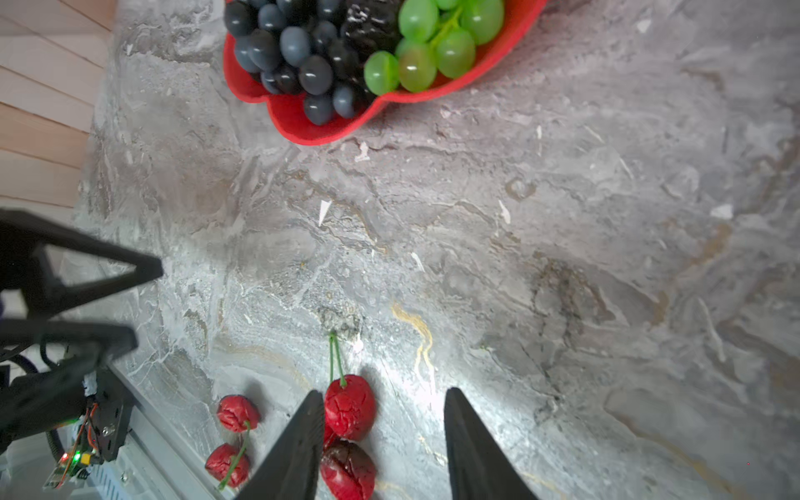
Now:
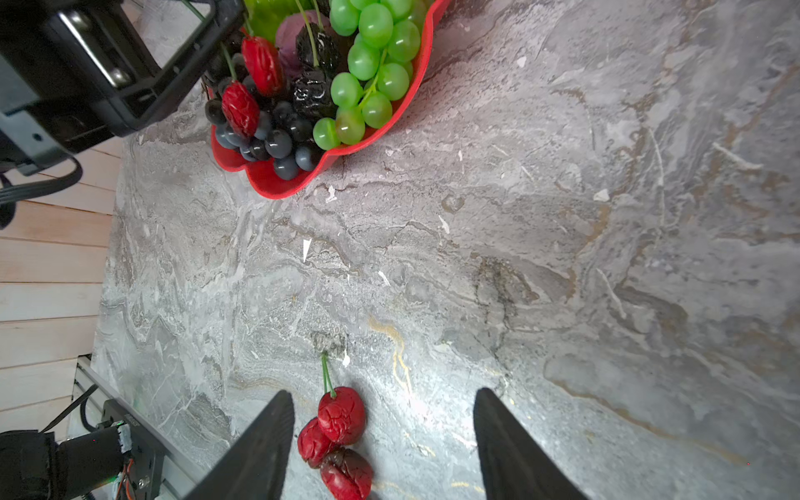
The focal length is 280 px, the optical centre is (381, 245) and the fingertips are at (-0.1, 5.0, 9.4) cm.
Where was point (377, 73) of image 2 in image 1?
[461, 4]
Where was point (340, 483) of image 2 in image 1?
[342, 481]
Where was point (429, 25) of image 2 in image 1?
out of view
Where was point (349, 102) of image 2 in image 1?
[422, 34]
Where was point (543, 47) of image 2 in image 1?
[677, 11]
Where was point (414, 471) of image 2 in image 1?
[426, 479]
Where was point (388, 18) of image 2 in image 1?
out of view
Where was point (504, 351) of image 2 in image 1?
[558, 371]
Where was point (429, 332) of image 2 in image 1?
[466, 333]
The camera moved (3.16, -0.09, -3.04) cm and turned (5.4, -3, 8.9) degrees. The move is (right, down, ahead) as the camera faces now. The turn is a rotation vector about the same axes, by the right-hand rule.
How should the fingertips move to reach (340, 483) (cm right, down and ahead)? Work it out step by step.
Match in image 1: (342, 481)
Lens distortion: small
With the camera's turn undone = (342, 481) rotated by (-5.4, 3, -8.9) degrees = (396, 532)
Shift in x = 396 - 340 = 56 px
Pixels from centre = 396 - 381 = 15 px
Depth = (focal length * move right - pixels from centre * move ahead) / shift = (280 * 3.16 - 15 * (-3.04)) / 56 = (884.8 - (-45.6)) / 56 = 930.4 / 56 = 16.6 cm
Right of the camera: about -2.4 cm
Down from the camera: about 13.3 cm
Offset = (right, down, depth) - fingertips = (-2.4, 13.3, 16.6) - (-0.1, 5.0, 9.4) = (-2.3, 8.3, 7.2) cm
If I closed now, would that point be between the fingertips? no
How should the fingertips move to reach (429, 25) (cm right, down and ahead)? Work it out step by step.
Match in image 1: out of view, so can't triangulate
Depth: about 14.0 cm
Right of the camera: about 2.4 cm
Down from the camera: about -10.4 cm
Offset = (right, down, depth) - fingertips = (2.4, -10.4, 14.0) - (-0.1, 5.0, 9.4) = (2.5, -15.4, 4.6) cm
If I closed now, would that point be between the fingertips? no
